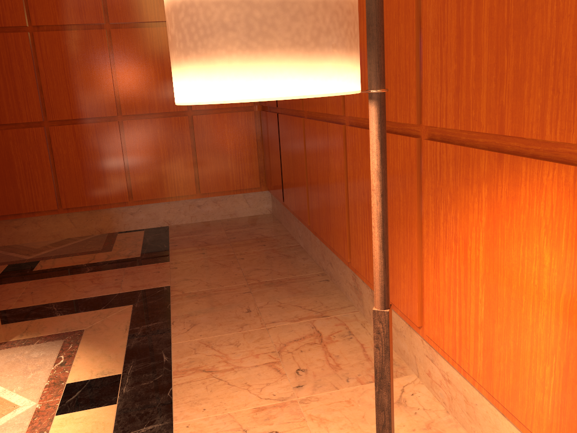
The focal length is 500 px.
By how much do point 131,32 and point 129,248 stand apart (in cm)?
190

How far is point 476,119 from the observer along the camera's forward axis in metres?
1.45

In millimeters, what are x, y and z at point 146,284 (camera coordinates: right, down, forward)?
(-972, 600, 3410)

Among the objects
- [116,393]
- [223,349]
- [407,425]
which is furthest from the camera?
[223,349]

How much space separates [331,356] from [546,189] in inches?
57.1

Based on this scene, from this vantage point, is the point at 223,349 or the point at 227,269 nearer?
the point at 223,349

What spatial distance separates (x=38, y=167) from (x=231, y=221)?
180 centimetres

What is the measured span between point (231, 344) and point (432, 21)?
1770 millimetres

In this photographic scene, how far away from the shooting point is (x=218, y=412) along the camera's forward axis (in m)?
2.00

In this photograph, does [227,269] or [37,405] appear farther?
[227,269]

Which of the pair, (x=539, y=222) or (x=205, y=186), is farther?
(x=205, y=186)

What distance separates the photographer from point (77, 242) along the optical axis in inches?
178

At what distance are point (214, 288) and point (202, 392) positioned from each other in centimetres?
115

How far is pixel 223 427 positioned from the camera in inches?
75.3

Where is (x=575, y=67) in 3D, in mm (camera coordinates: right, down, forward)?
(622, -280, 1084)

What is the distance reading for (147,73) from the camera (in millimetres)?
4521

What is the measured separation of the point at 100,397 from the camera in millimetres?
2159

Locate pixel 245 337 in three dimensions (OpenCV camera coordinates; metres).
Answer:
(-0.22, 0.73, 2.59)

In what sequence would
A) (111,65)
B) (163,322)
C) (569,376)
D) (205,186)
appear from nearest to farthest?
(569,376) → (163,322) → (111,65) → (205,186)

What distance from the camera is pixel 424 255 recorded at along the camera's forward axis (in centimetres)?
187

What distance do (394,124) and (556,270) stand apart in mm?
973

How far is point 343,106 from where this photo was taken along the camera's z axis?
256 cm

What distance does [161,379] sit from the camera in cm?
227
